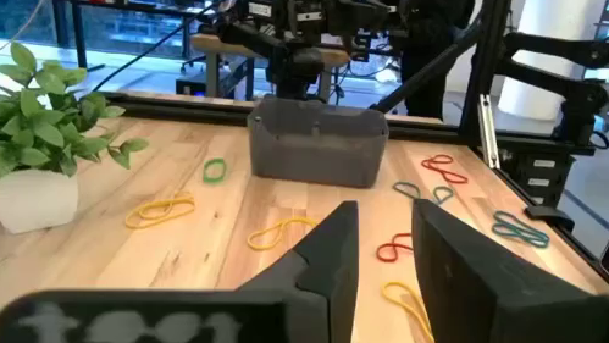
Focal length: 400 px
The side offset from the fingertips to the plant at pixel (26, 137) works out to two hundred seventy-nine millimetres left.
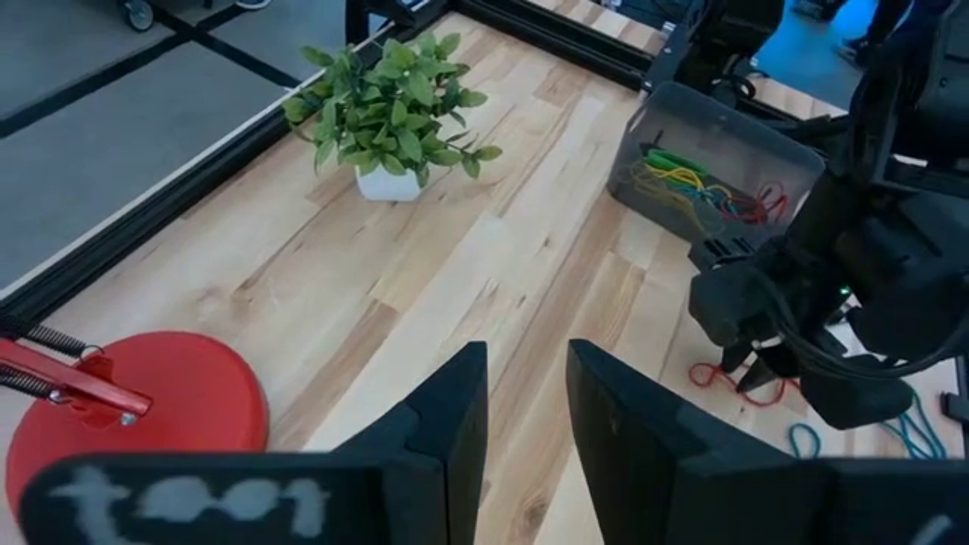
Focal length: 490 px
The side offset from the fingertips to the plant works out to ninety-five millimetres left.
